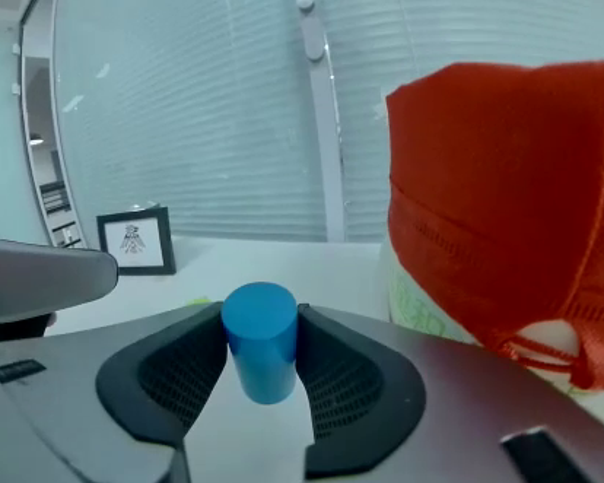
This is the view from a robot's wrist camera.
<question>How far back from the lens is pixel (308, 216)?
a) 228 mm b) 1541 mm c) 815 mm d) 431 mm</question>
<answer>d) 431 mm</answer>
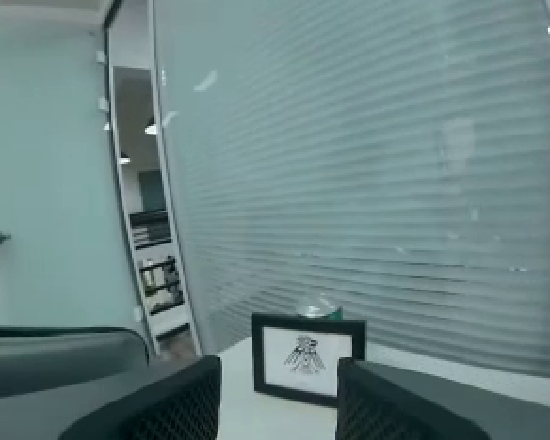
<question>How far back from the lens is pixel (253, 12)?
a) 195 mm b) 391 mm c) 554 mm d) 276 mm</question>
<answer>c) 554 mm</answer>
